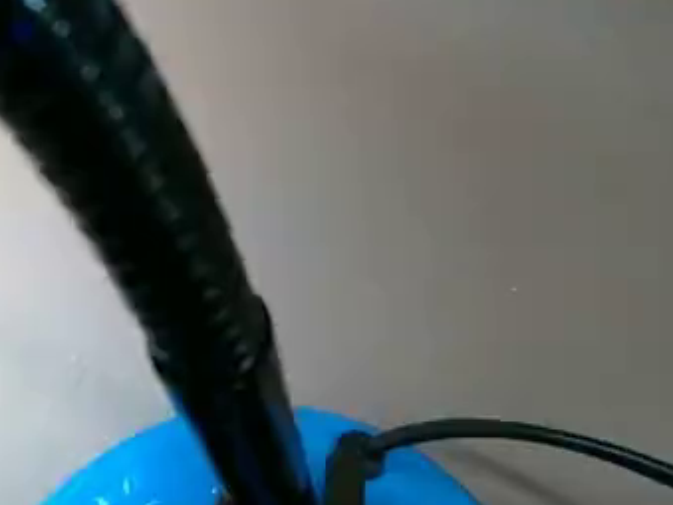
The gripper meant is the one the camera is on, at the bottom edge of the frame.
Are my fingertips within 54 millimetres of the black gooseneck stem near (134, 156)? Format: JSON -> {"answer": false}
